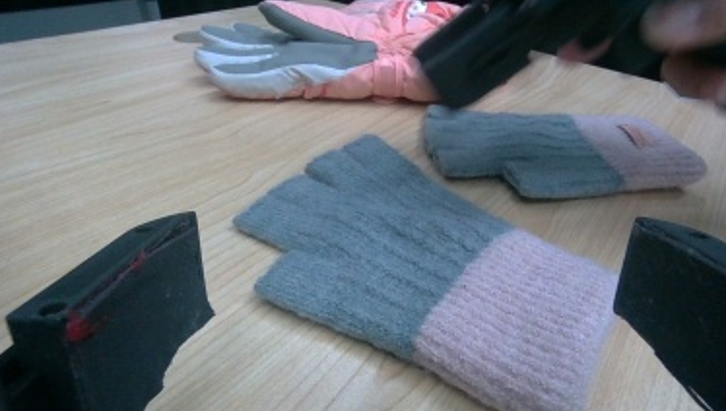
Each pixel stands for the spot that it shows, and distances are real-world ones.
Query: Distance of pixel (x=519, y=39) relative to pixel (x=327, y=53)?
Result: 19.0 cm
Query: What distance separates pixel (x=63, y=235) from the camera?
Result: 19.0 cm
Query: What is the depth value of pixel (x=2, y=239)?
Result: 18.5 cm
Query: Pixel (x=16, y=78) vs pixel (x=519, y=39): is the first one farther from the camera? (Y/N)
Result: Y
Query: How far do you reckon pixel (x=2, y=239) is from pixel (x=441, y=183)?
Result: 21.1 cm
Query: What's the distance to pixel (x=441, y=183) from the camera position?
Result: 24.0 cm
Query: closer one? pixel (x=577, y=367) / pixel (x=327, y=53)
Result: Pixel (x=577, y=367)
